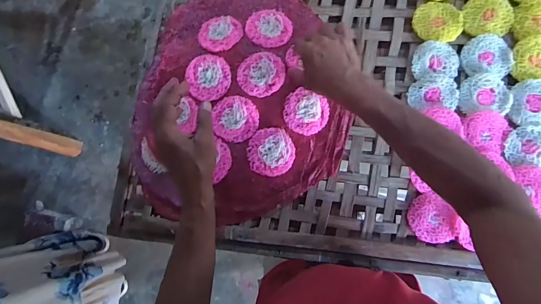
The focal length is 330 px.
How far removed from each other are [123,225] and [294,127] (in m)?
0.345

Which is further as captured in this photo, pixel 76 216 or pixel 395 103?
pixel 76 216

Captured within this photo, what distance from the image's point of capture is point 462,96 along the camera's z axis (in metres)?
0.541

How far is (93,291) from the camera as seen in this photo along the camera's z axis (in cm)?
118.6

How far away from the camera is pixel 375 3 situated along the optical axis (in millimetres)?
591

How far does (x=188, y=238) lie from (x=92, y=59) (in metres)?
1.452

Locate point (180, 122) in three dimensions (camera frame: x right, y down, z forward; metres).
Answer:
(-0.152, -0.050, 0.557)

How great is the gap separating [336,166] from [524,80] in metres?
0.333

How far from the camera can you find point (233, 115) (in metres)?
0.560

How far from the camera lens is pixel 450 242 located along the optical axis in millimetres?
521

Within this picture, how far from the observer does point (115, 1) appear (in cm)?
161.9

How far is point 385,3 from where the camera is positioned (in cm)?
59.0

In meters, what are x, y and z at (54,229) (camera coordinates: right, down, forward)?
(-0.952, 0.341, 1.453)

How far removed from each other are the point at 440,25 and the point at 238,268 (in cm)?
124.6

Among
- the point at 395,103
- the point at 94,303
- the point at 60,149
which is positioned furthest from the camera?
the point at 60,149

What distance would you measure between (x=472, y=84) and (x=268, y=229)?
1.353ft

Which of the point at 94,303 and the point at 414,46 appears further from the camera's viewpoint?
the point at 94,303

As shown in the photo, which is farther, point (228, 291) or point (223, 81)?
point (228, 291)

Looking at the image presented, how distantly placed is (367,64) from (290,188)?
0.833 feet

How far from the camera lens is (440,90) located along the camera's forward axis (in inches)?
21.52

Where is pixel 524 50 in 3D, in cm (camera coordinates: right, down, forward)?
(41.1, -16.5, 53.5)

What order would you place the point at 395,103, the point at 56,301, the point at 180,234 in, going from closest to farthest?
the point at 395,103 → the point at 180,234 → the point at 56,301

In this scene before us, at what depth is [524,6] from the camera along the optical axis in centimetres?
54.4
